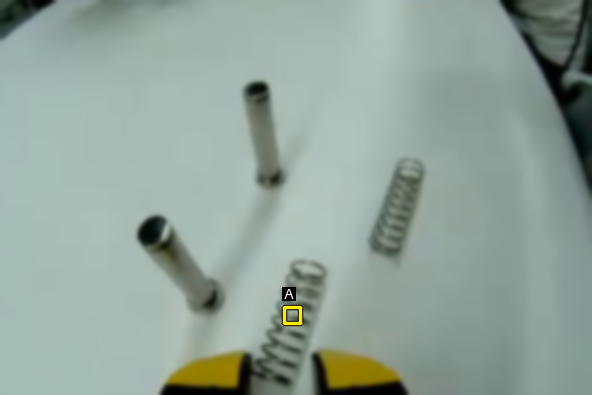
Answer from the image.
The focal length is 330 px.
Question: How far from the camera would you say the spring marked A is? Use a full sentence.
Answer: Seen from the camera, the spring marked A lies at a depth of 0.137 m.

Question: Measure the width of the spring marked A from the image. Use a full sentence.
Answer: Edge to edge, the spring marked A spans 0.018 m.

